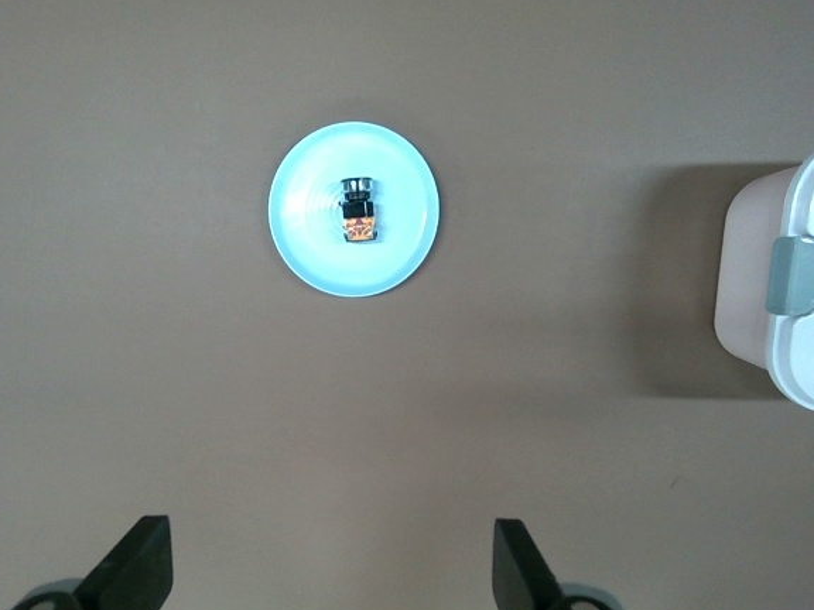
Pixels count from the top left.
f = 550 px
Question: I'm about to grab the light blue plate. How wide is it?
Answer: 0.185 m

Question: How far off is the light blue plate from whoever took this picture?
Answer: 0.615 m

